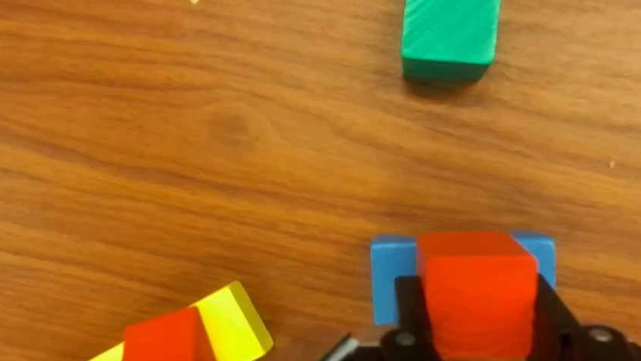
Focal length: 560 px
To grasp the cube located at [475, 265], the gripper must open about 2.9 cm.
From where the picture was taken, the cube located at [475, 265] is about 14.5 cm away.
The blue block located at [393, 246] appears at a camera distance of 17.7 cm.
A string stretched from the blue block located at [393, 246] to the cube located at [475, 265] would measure 3.9 cm.
